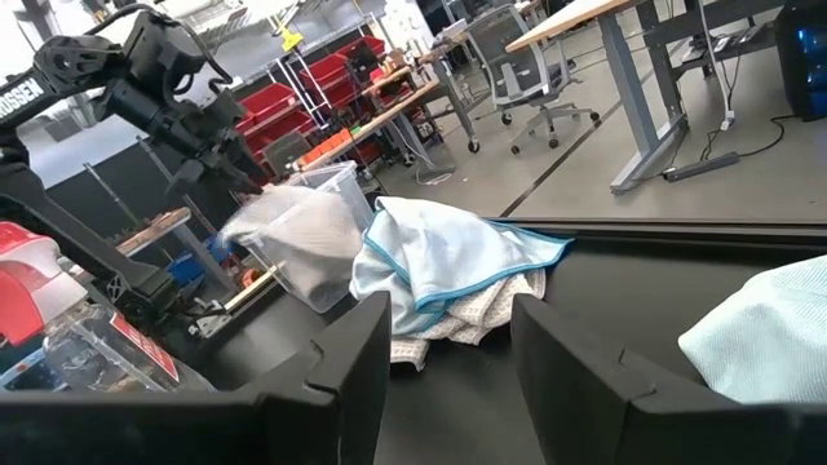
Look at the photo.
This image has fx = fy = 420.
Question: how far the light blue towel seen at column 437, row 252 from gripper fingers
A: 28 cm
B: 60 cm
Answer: A

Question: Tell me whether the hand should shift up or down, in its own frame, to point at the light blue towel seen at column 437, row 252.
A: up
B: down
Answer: B

